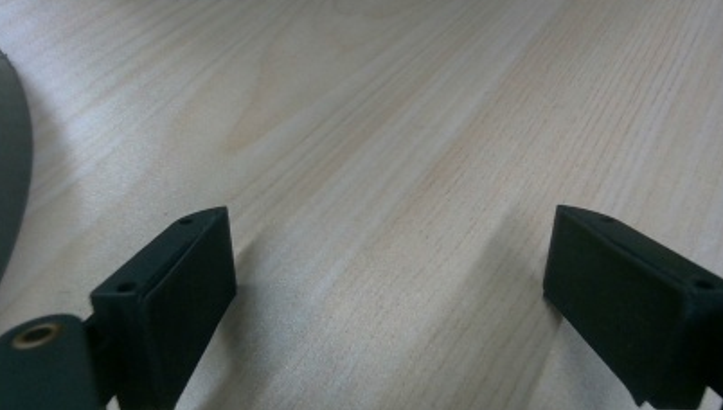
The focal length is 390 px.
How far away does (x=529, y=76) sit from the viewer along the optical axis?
14.0 centimetres

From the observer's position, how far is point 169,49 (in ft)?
0.473

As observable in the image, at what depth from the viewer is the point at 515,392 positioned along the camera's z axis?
9.1 cm

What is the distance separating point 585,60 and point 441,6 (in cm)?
5.9

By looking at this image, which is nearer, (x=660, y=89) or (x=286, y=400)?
(x=286, y=400)

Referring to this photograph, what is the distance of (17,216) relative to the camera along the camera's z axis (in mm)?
109

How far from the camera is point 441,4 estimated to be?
0.159 m

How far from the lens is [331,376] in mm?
92

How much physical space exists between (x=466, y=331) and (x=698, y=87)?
127mm

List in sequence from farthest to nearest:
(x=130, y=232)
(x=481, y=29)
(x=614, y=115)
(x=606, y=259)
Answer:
(x=481, y=29), (x=614, y=115), (x=130, y=232), (x=606, y=259)

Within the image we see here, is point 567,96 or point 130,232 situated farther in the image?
point 567,96

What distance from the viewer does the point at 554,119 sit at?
13.1 cm

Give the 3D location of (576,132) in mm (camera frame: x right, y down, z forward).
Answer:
(71, -24, 128)

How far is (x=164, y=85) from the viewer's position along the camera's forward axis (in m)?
0.136

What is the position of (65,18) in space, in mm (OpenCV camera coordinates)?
(-116, -73, 152)

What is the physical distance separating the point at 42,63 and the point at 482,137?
0.159m

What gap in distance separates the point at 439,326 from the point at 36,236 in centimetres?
11.3

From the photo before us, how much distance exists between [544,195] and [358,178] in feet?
0.183

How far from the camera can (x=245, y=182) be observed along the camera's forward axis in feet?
0.385

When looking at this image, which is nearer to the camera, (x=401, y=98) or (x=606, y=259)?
(x=606, y=259)

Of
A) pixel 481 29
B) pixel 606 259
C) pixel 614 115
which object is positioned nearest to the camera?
pixel 606 259

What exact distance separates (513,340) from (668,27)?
0.146 m

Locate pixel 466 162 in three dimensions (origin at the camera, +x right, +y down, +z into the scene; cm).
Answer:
(3.3, -1.3, 12.2)
